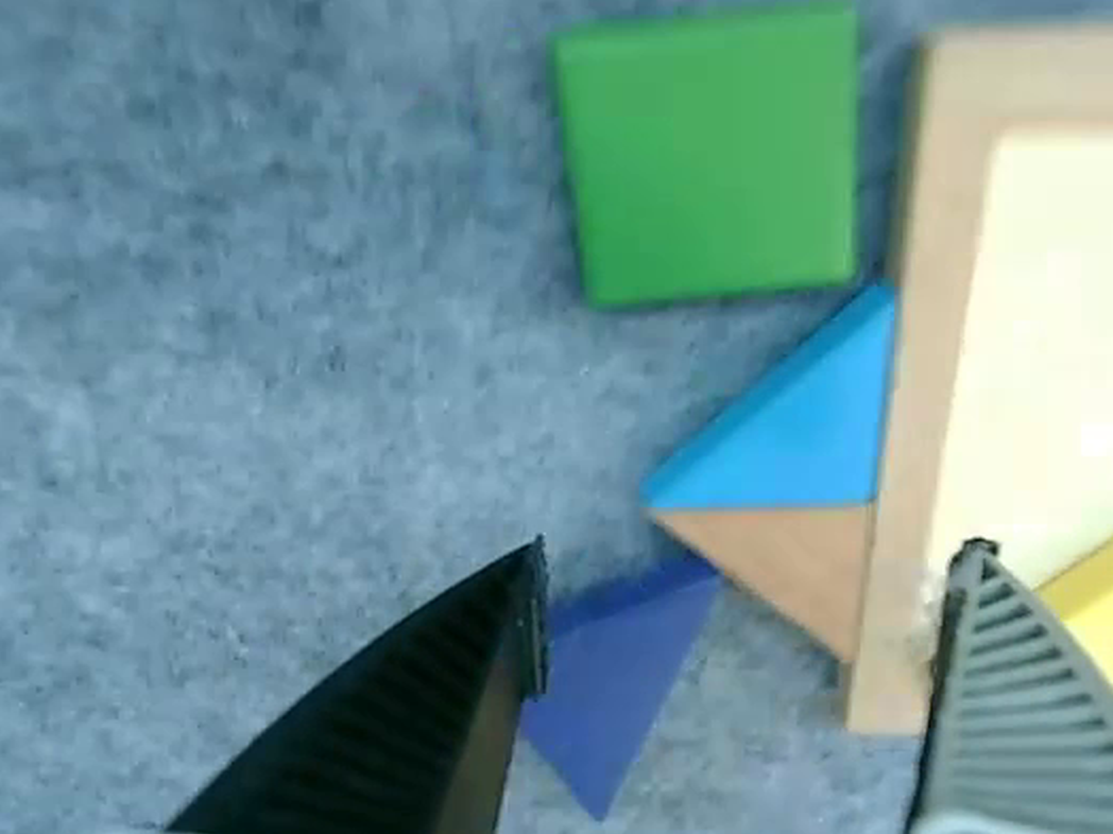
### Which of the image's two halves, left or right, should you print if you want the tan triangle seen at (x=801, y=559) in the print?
Right

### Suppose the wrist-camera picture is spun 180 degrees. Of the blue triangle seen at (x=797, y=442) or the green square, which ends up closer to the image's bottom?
The green square

